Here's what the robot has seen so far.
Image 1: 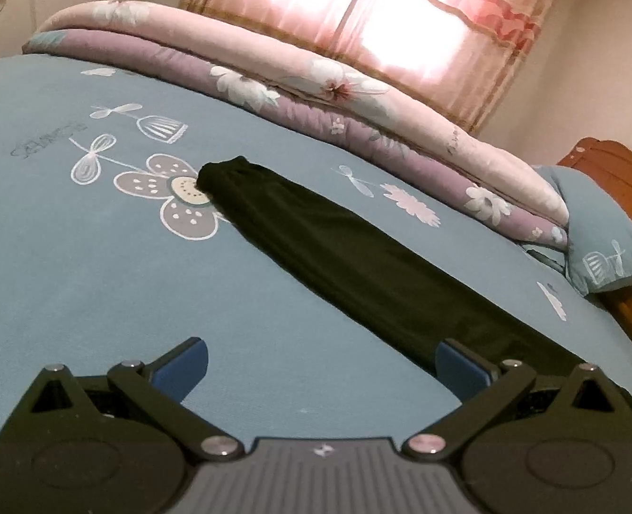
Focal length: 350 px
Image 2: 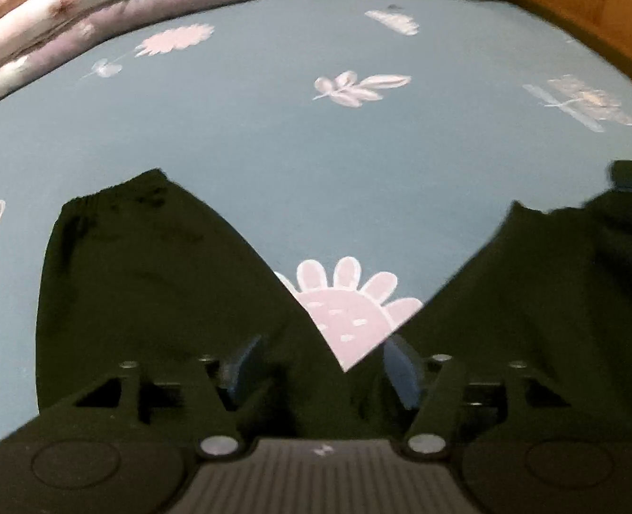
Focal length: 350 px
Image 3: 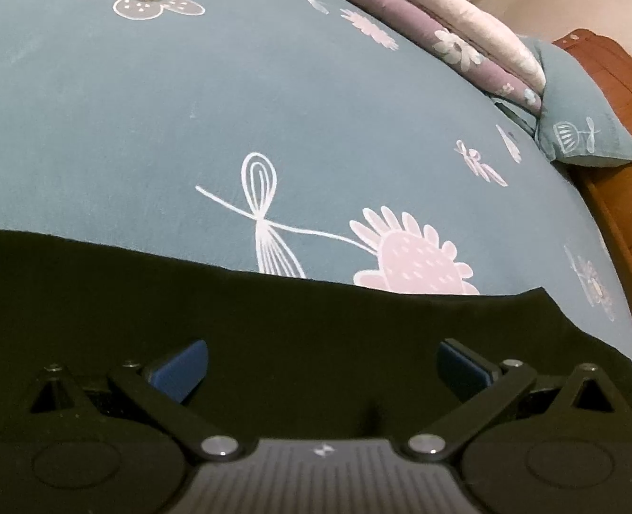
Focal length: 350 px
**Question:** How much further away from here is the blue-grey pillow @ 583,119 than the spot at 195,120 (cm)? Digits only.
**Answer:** 56.4

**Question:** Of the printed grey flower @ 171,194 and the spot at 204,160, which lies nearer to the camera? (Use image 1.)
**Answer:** printed grey flower @ 171,194

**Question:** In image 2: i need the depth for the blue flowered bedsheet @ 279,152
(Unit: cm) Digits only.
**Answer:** 32.0

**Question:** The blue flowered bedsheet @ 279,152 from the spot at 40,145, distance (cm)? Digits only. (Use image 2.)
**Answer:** 36.9

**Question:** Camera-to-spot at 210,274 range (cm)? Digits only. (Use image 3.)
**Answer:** 17.2

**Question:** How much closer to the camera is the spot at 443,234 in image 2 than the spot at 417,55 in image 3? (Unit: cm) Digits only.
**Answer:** 46.3

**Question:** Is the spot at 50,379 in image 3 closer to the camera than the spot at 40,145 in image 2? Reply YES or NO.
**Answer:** YES.

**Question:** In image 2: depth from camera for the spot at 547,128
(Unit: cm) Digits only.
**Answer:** 34.7

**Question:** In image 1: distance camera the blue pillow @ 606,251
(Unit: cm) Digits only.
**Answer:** 84.3

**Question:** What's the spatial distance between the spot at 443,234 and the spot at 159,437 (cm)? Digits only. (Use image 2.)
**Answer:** 24.5

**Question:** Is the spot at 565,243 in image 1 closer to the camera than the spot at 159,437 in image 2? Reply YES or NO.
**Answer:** NO.

